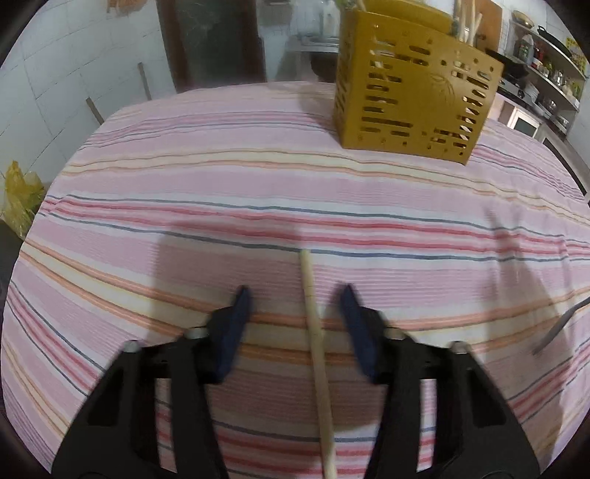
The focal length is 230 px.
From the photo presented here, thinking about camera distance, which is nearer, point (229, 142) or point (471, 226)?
point (471, 226)

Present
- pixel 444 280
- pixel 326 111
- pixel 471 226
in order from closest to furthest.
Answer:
pixel 444 280 → pixel 471 226 → pixel 326 111

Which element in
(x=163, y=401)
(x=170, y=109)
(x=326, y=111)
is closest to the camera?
(x=163, y=401)

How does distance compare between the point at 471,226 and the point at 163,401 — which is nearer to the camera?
the point at 163,401

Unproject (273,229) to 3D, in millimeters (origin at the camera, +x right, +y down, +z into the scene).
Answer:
(-14, -4, 146)

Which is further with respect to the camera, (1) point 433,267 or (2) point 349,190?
(2) point 349,190

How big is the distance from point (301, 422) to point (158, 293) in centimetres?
11.0

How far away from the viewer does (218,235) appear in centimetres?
14.3

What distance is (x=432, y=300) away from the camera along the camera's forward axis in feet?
0.376

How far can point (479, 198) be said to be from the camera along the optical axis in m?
0.162

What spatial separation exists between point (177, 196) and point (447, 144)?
25.7cm

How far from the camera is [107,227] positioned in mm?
148

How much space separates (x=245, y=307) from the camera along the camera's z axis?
0.104 meters

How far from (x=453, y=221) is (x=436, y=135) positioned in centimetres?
9.2

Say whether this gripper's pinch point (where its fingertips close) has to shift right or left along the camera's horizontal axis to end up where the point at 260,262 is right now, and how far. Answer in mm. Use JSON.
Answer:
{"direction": "left", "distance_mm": 20}

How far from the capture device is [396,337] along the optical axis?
0.250 feet

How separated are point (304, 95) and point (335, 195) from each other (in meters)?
0.196

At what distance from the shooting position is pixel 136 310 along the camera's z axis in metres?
0.112

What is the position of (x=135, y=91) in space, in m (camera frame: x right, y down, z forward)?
(-1.087, -0.978, 1.030)

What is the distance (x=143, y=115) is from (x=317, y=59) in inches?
32.04

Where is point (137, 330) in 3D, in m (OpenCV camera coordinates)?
(-0.096, 0.058, 0.105)

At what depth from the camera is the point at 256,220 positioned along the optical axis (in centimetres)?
15.0

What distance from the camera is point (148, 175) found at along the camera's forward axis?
18.2cm

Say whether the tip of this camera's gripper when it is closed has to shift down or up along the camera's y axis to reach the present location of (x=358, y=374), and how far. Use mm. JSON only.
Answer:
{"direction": "down", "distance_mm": 35}

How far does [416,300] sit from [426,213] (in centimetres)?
7.1

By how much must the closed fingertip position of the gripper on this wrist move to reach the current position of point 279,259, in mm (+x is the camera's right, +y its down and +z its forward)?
(-9, -20, 4)

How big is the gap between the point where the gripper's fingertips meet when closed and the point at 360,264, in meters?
0.043
